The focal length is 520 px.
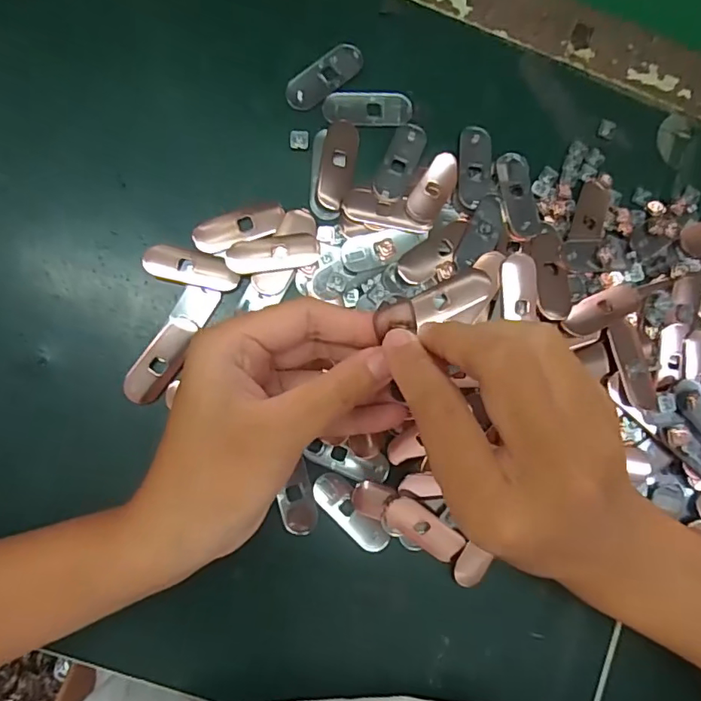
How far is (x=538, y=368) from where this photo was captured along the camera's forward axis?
0.167 m

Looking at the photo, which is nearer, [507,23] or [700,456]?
[700,456]

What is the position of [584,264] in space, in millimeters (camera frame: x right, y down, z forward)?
(130, -48, 292)

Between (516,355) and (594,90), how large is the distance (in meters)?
0.234

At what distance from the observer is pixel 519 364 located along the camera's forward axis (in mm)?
165

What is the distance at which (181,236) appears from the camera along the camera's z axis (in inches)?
11.19

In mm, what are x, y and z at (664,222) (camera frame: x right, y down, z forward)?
(182, -74, 305)

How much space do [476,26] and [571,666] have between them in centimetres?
36.8

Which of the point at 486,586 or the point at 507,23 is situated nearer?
the point at 486,586

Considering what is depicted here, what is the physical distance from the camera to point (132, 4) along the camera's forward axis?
11.46 inches

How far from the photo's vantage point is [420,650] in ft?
0.916

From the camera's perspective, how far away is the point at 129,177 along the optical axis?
28.5 cm

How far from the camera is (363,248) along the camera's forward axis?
0.287m

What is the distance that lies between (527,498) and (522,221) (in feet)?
0.581

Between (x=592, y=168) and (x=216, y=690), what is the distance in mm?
356

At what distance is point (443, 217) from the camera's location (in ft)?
0.947

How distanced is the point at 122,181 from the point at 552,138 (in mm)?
245

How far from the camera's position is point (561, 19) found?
316mm

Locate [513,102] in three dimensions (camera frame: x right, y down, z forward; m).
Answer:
(0.095, -0.145, 0.307)

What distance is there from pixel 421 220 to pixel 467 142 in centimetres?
5.6
